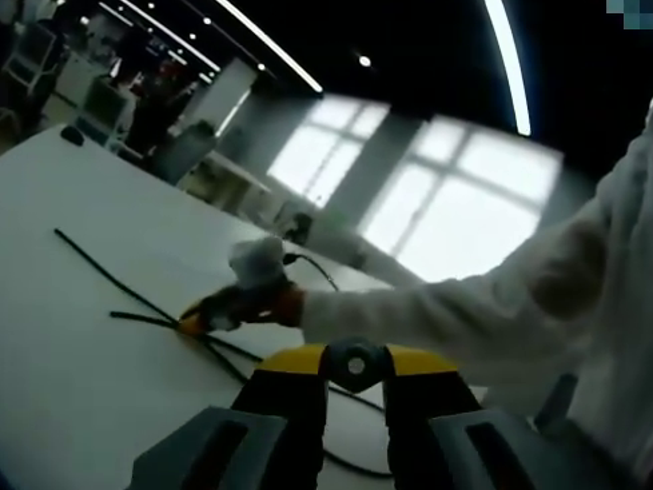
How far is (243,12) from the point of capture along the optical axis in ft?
8.758

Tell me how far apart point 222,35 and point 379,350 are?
5915mm

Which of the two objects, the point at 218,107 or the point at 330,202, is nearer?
the point at 330,202

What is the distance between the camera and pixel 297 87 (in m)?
4.814

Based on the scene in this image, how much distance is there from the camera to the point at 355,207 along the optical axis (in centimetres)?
325.0

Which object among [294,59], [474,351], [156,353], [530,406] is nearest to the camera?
[474,351]

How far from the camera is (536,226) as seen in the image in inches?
77.32

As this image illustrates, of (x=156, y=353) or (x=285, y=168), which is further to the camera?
(x=285, y=168)

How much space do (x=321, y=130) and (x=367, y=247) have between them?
2102mm

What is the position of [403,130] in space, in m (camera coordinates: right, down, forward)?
(0.921, -1.378, 3.118)

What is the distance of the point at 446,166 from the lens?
8.754 ft

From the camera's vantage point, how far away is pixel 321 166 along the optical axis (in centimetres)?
379.3

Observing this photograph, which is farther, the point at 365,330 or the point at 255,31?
the point at 255,31

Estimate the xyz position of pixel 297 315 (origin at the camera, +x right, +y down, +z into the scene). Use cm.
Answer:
(-3.9, 9.3, 36.3)

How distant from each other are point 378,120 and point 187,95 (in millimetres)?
2380

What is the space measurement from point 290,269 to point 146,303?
27.66 inches

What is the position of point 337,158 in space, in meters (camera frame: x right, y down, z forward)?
(0.133, -1.152, 3.645)

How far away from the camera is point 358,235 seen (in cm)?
310.3

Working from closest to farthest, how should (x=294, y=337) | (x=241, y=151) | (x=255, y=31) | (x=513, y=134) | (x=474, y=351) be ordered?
(x=474, y=351), (x=294, y=337), (x=513, y=134), (x=255, y=31), (x=241, y=151)

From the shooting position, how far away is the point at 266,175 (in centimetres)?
454.2

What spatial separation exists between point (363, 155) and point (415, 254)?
147.9 centimetres

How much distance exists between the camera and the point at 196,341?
0.384 m

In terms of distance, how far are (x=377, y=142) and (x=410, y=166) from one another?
62.7 centimetres
